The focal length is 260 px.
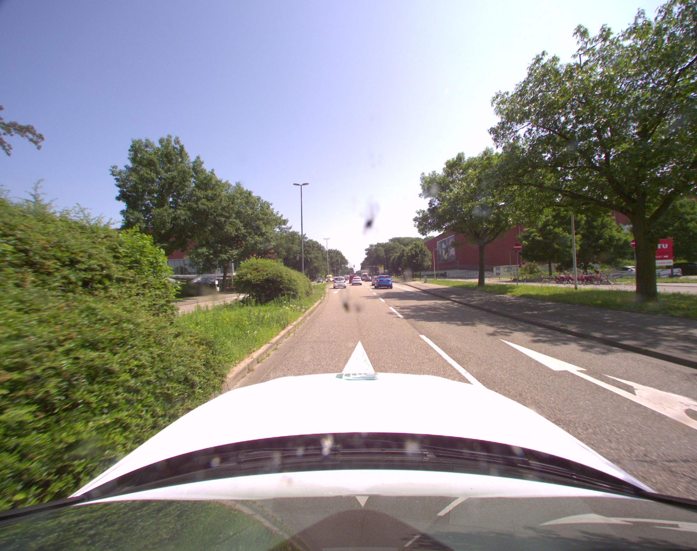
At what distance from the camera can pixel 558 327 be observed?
22.3 ft

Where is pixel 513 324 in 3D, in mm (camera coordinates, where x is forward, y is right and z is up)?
(7721, 4746, -1473)

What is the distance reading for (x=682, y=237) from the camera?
3075 centimetres

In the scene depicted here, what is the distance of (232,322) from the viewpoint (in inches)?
215

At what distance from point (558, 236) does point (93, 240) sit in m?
36.5

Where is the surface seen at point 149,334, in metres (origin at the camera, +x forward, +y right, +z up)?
(2.44, -1.91, -0.55)

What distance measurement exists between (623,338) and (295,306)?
29.0 ft

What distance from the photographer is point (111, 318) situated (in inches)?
86.7

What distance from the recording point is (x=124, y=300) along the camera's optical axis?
275 centimetres

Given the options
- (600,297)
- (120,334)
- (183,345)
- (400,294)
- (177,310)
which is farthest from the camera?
(400,294)

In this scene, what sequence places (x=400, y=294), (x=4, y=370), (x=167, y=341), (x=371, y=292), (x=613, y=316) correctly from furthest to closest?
(x=371, y=292) > (x=400, y=294) > (x=613, y=316) > (x=167, y=341) > (x=4, y=370)

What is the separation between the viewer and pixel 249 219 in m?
35.5

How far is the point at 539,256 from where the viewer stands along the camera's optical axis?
28882 millimetres

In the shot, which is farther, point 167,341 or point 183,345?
point 183,345

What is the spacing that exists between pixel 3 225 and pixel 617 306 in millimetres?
13309

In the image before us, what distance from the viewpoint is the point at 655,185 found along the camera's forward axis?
7.85 metres

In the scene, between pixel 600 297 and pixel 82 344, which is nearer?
pixel 82 344

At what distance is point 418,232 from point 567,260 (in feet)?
80.8

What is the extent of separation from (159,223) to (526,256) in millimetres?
36224

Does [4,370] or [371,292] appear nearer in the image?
[4,370]

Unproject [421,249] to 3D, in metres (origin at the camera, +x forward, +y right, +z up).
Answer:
(53.80, 14.06, 4.89)

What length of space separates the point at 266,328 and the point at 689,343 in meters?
8.33

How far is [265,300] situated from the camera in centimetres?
1150
